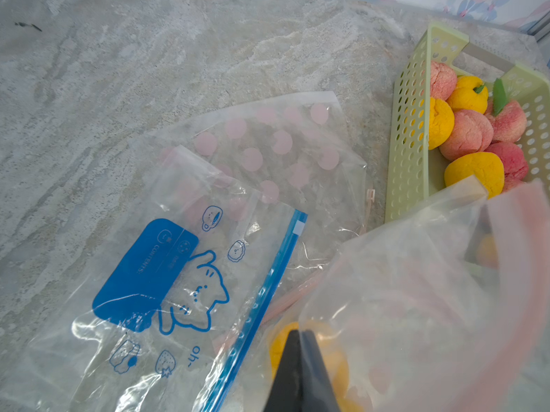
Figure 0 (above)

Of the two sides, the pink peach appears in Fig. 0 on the right.
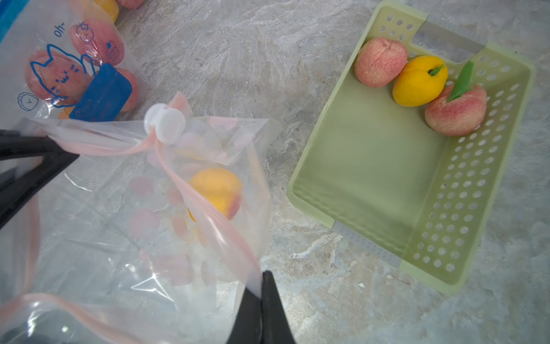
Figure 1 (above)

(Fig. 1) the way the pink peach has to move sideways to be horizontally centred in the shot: right.
